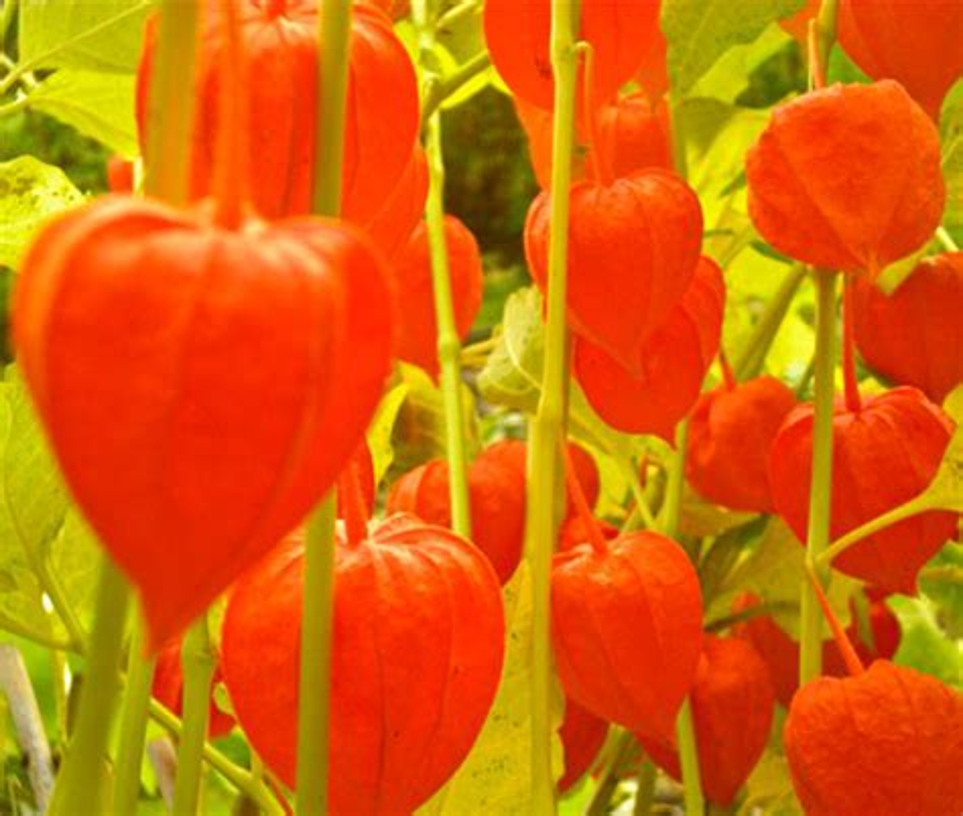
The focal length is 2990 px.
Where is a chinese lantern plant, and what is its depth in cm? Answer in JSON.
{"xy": [870, 482], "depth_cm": 66.7}
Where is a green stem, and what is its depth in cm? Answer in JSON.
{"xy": [819, 473], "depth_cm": 63.8}
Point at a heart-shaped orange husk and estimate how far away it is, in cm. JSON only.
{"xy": [198, 380], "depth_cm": 39.2}
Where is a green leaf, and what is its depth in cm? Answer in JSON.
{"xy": [781, 579], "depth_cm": 76.6}
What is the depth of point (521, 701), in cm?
57.9
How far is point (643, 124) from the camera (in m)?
0.682
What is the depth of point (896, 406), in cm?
67.3
